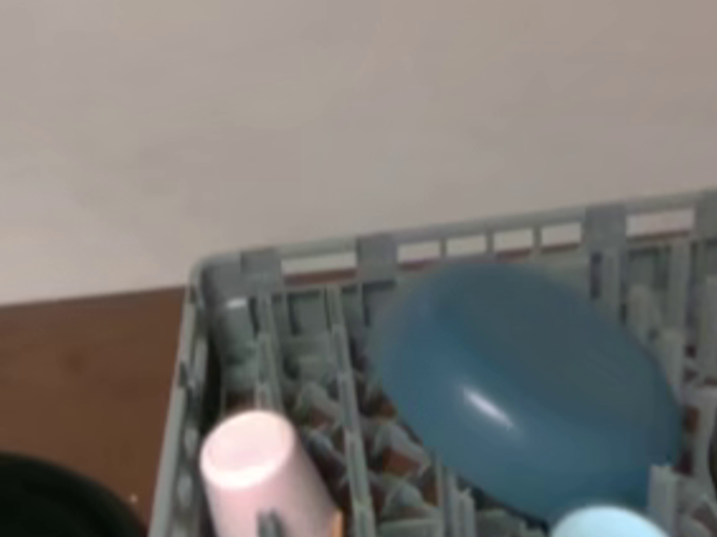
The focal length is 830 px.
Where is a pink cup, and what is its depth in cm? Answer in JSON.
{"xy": [259, 472], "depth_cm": 45.0}
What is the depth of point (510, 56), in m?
0.731
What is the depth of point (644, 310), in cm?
63.6
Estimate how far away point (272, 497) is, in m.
0.450
